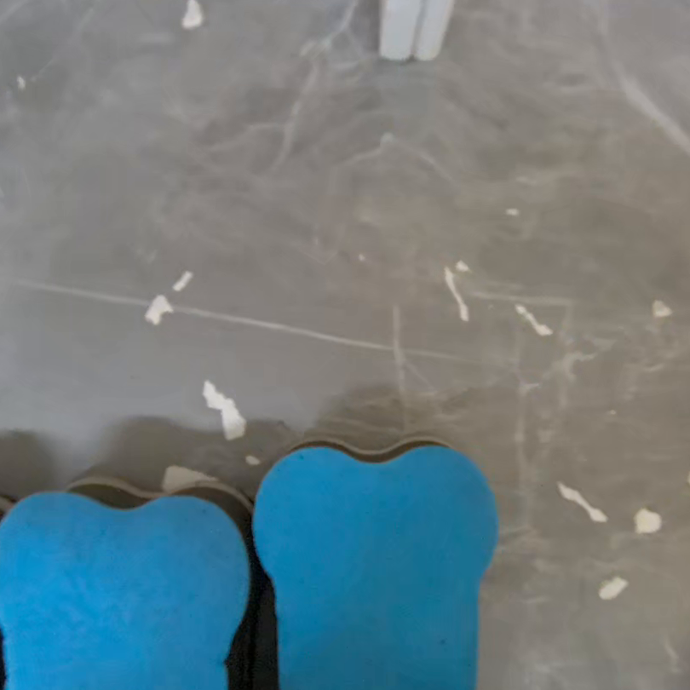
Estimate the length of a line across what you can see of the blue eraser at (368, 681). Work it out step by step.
Physical size ≈ 3.0 cm
Edge pixels: (279, 681), (475, 681)
Size in the image = 475 − 279 = 196 px
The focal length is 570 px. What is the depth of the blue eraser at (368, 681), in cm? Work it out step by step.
Distance from the camera = focal length × physical size / size in the image = 570 × 3.0 / 196 = 8.7 cm
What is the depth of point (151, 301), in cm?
10.5
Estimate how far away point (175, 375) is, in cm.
10.6
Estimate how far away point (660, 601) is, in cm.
11.1
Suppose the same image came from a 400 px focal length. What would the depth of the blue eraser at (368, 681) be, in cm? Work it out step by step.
Distance from the camera = focal length × physical size / size in the image = 400 × 3.0 / 196 = 6.1 cm
